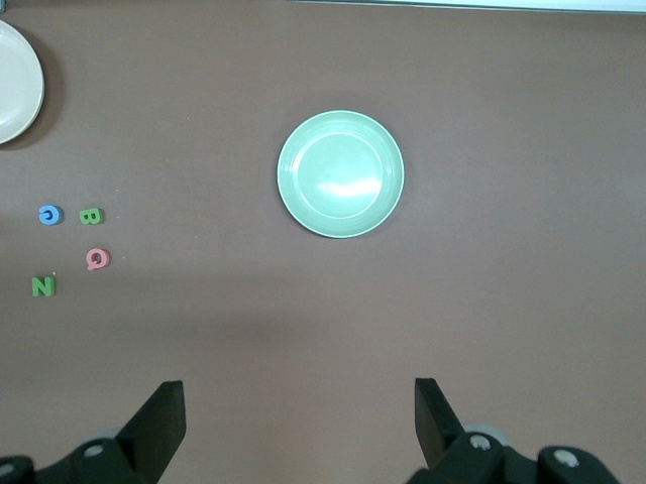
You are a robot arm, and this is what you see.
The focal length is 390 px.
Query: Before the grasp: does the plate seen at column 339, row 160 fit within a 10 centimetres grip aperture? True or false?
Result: false
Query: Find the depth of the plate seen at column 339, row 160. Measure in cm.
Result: Depth: 62.7 centimetres.
